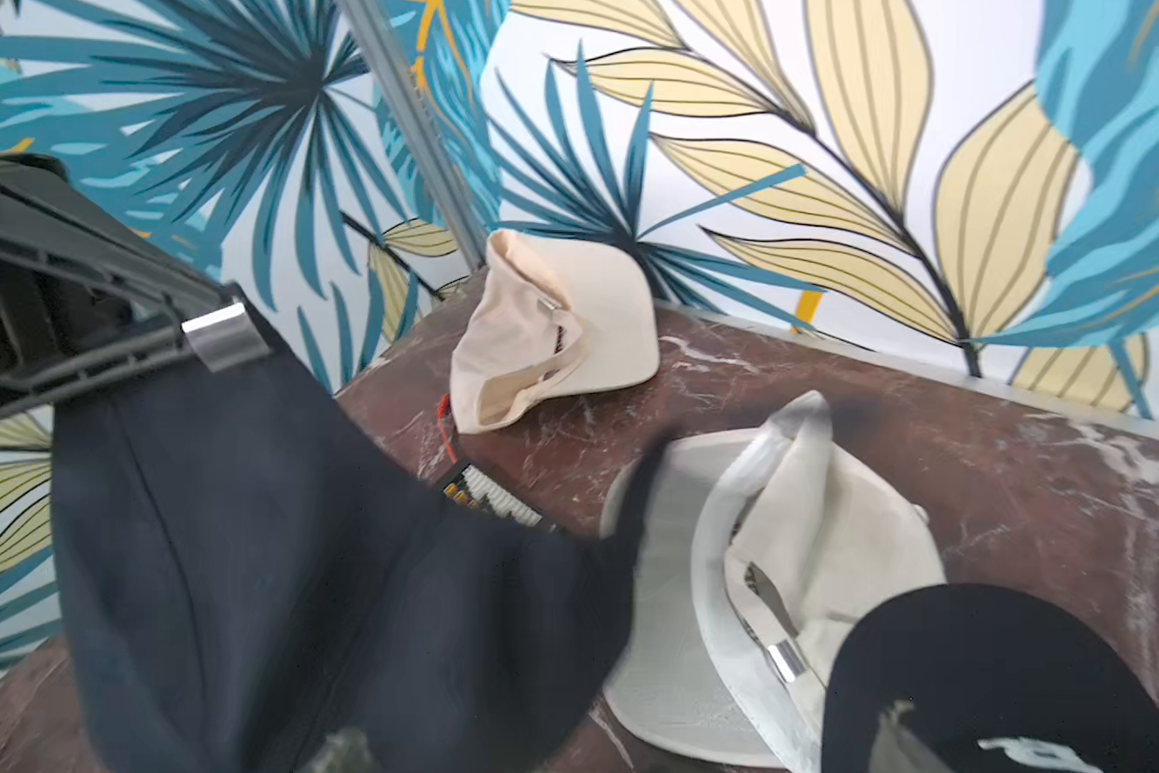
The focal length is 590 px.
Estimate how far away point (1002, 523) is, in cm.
38.8
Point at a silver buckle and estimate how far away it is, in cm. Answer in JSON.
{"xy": [220, 343], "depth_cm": 18.7}
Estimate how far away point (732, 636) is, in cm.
37.0
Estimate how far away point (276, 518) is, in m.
0.181
